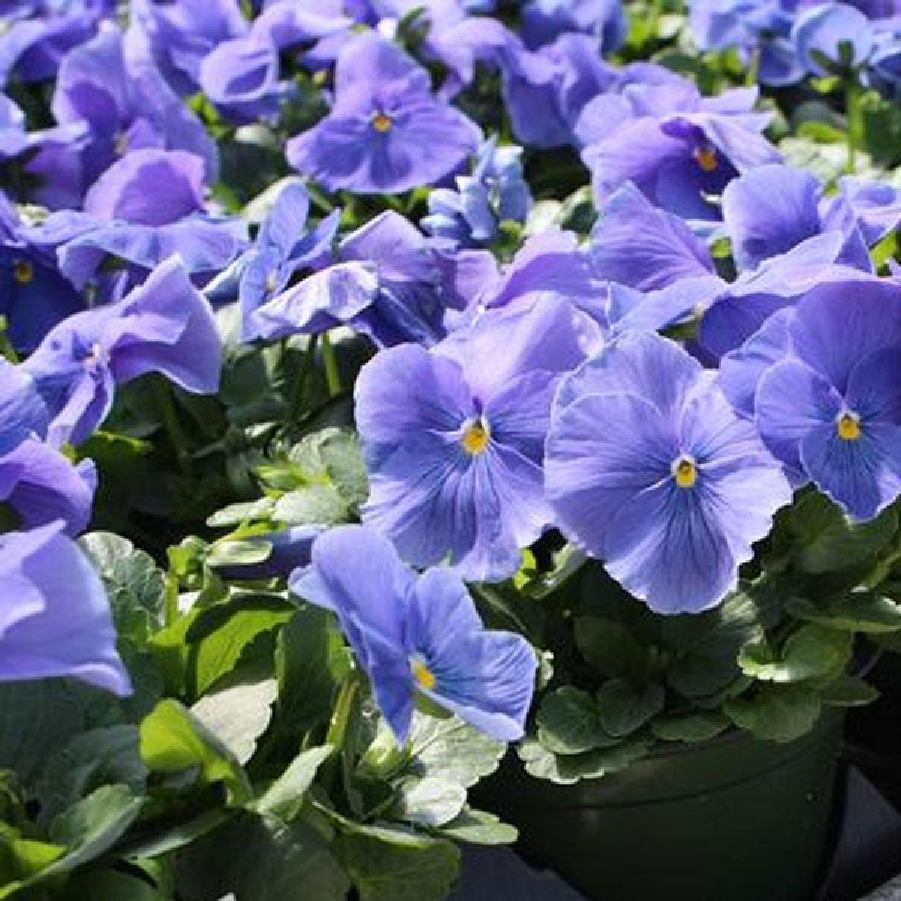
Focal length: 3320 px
Which one's nearer, the plant stem at (853, 119) or the green leaf at (260, 864)? the green leaf
Determine whether the pansy flower at (659, 473) is narrower than 110 millimeters. yes
How far off is the plant stem at (853, 119) from the green leaf at (260, 864)? roughly 463 millimeters
